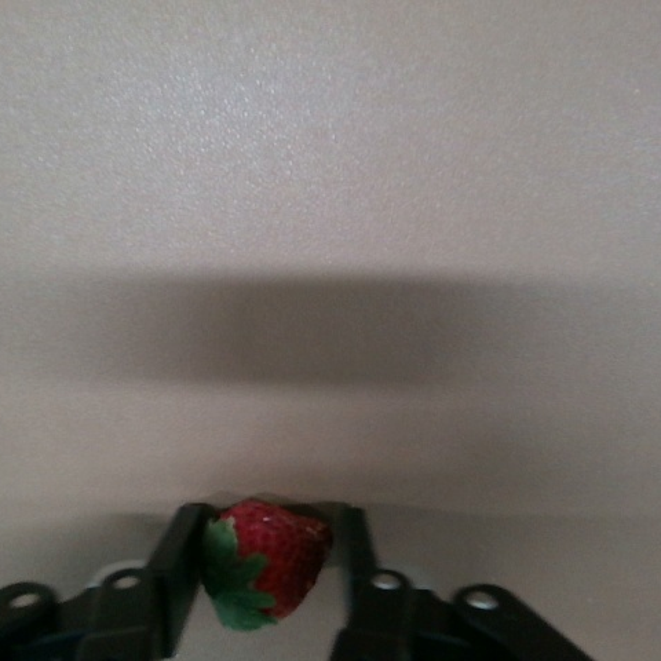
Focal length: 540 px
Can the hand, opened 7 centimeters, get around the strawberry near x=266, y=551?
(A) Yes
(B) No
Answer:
A
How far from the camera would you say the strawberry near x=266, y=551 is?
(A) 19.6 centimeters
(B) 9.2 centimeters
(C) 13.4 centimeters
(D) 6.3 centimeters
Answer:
C
